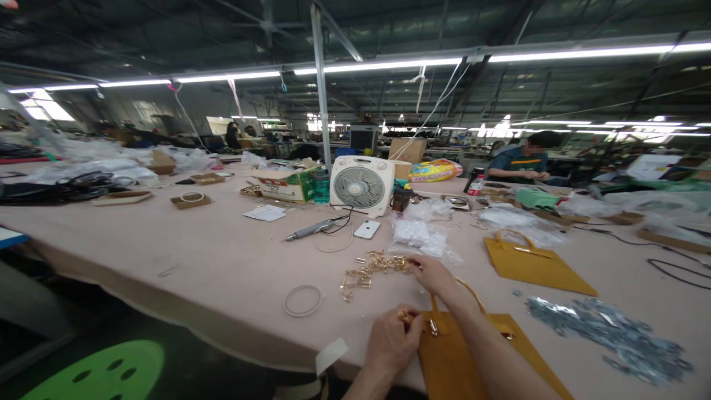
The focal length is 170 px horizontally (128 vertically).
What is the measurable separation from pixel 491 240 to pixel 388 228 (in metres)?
0.398

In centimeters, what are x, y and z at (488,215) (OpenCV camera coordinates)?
(64.8, 10.7, 87.1)

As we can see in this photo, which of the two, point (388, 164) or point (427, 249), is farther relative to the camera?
point (388, 164)

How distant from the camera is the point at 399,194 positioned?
0.789 meters

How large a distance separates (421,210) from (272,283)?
67.2 cm

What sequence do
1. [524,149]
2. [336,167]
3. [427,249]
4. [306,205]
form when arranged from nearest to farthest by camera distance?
1. [427,249]
2. [336,167]
3. [306,205]
4. [524,149]

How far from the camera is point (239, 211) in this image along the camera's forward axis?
34.62 inches

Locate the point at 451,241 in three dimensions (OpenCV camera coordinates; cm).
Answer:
(34.3, 21.3, 65.0)

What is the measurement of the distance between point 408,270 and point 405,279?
4.0 cm

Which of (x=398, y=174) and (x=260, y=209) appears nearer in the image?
(x=260, y=209)

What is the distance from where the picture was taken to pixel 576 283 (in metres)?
0.519

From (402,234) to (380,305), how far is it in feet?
0.978

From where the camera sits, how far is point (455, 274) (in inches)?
19.63

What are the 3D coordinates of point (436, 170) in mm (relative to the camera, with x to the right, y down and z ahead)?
(715, -352, 1609)

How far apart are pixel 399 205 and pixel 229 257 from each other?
2.289 feet

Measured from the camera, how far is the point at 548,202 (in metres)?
0.938

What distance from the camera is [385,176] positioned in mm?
758

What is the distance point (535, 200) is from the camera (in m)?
0.953

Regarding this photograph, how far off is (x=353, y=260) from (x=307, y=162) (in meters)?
0.674

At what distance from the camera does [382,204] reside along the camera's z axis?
0.818 m

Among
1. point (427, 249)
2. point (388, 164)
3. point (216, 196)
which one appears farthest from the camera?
point (216, 196)

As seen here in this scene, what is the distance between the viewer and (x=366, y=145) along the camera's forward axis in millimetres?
4793

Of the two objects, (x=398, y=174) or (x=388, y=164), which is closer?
(x=388, y=164)
